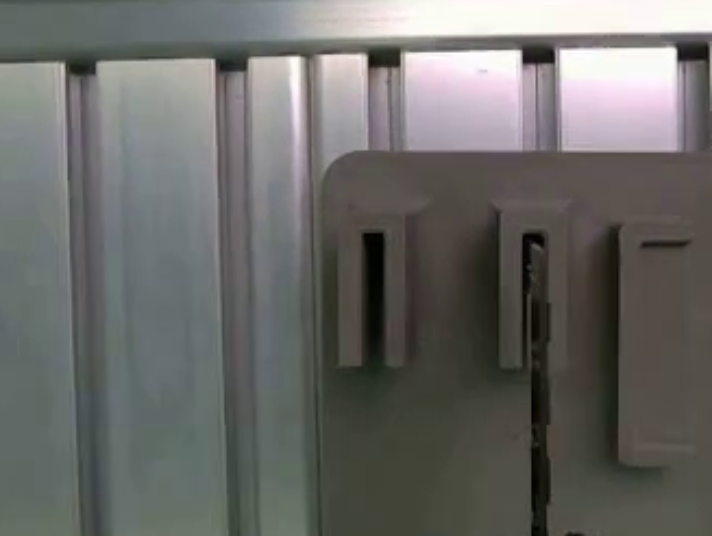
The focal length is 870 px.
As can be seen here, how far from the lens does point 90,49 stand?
23.2 centimetres

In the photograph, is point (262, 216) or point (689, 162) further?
point (262, 216)

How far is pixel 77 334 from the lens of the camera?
239 millimetres

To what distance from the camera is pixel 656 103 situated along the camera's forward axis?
0.210 m

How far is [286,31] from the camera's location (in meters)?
0.224

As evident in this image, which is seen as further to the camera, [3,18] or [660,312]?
[3,18]

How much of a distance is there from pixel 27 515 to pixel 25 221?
78 millimetres

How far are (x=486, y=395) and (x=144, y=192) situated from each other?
0.336 feet

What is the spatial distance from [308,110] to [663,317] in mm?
104

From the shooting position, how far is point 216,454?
23.5cm

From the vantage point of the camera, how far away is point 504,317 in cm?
19.9

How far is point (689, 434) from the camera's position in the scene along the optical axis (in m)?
0.200

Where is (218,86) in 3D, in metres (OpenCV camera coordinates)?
(-0.035, -0.047, 0.229)

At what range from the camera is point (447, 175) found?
215 millimetres

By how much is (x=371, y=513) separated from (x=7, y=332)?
10.6 centimetres

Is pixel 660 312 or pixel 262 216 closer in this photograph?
pixel 660 312

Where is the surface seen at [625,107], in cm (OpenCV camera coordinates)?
(6.8, -4.1, 21.1)

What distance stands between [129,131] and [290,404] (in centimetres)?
8.2

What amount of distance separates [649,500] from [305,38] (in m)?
0.147

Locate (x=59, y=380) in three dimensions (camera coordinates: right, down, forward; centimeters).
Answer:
(-7.6, 2.9, 24.0)

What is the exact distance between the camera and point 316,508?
0.759 ft
